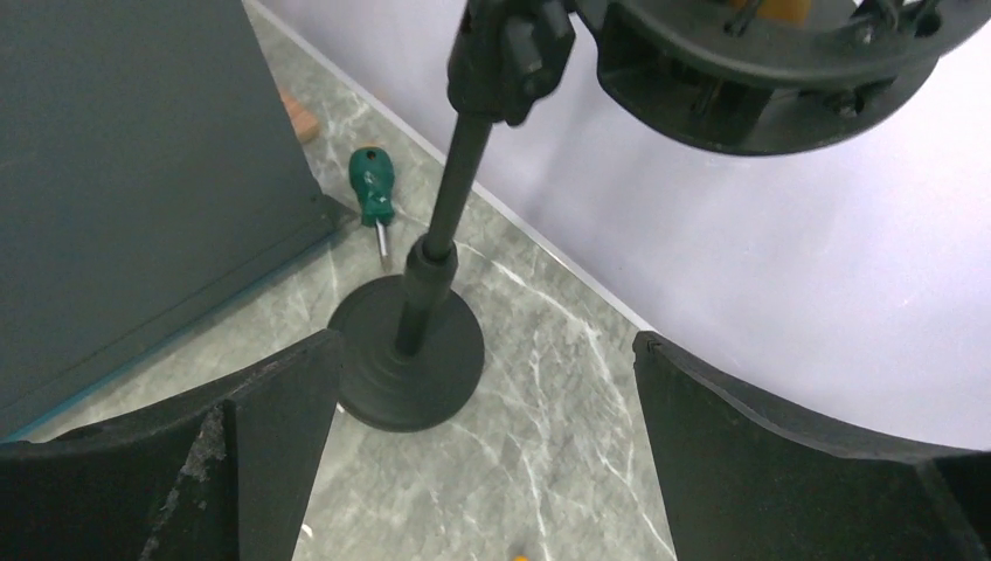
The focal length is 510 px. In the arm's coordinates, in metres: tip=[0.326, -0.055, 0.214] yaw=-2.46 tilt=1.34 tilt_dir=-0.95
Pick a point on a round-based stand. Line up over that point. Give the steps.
Round-based stand: pixel (403, 392)
Spot straight below the gripper: (421, 445)
Gap right in the image ≈ -0.015 m
Gap up in the image ≈ 0.030 m
Image right, in the arm's axes = (cos(yaw), sin(yaw)) = (cos(-2.46), sin(-2.46)) = (-0.777, -0.630)
Image up, in the arm's axes = (-sin(yaw), cos(yaw)) = (0.630, -0.777)
Move = gap right × image right + gap up × image up = -0.015 × (-0.777, -0.630) + 0.030 × (0.630, -0.777) = (0.031, -0.014) m
New position = tip + move = (0.326, -0.055) + (0.031, -0.014) = (0.357, -0.069) m
Distance to move = √(0.031² + (-0.014)²) = 0.034 m
Lined up before moving (within 0.02 m)? 0.034 ≥ 0.02, so no
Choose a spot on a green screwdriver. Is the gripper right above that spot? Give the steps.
Green screwdriver: pixel (369, 168)
Spot straight below the gripper: (421, 445)
Gap right in the image ≈ -0.055 m
Gap up in the image ≈ 0.189 m
Image right, in the arm's axes = (cos(yaw), sin(yaw)) = (cos(-2.46), sin(-2.46)) = (-0.777, -0.630)
Image up, in the arm's axes = (-sin(yaw), cos(yaw)) = (0.630, -0.777)
Move = gap right × image right + gap up × image up = -0.055 × (-0.777, -0.630) + 0.189 × (0.630, -0.777) = (0.162, -0.112) m
New position = tip + move = (0.326, -0.055) + (0.162, -0.112) = (0.488, -0.167) m
Distance to move = √(0.162² + (-0.112)²) = 0.197 m
Lined up (within 0.02 m)? 0.197 ≥ 0.02, so no
